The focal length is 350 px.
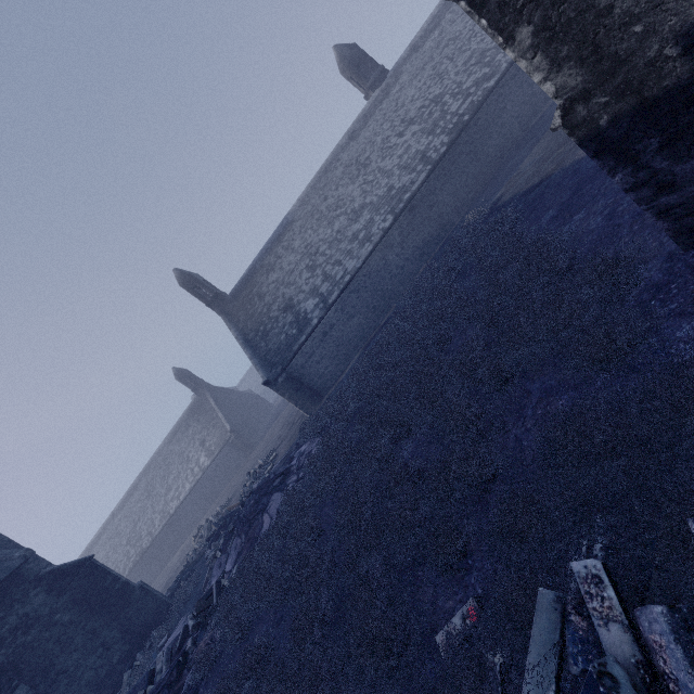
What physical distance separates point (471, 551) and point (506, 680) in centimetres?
146

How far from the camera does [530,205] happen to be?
10172 mm

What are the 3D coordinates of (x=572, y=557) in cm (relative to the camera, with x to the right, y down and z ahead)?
(187, 175, 288)

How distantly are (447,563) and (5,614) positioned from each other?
1901 centimetres

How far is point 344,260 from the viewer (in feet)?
65.2

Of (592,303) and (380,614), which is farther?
(592,303)

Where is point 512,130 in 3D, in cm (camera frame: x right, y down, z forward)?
(893, -1168, 1873)

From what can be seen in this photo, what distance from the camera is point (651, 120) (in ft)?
10.9

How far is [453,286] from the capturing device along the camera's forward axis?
10.6 m

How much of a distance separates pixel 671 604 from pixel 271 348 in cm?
1979

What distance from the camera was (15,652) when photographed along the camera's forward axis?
12.9 meters

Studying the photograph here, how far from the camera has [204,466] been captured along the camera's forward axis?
3706cm

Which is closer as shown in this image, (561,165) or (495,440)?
(495,440)

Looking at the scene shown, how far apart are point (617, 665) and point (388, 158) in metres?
23.0

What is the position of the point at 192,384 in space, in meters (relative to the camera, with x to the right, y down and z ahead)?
(-18.95, 4.59, 42.56)

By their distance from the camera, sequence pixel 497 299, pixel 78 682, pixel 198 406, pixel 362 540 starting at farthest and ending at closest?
pixel 198 406, pixel 78 682, pixel 497 299, pixel 362 540

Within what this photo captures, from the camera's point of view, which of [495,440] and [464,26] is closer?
[495,440]

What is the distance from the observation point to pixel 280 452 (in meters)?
20.6

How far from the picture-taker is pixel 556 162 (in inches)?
420

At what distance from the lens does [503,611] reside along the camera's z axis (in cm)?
302

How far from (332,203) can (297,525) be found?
19.4 metres

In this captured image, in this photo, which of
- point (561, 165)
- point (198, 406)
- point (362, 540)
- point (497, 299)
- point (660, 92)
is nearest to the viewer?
point (660, 92)

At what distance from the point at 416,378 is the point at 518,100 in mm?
19306
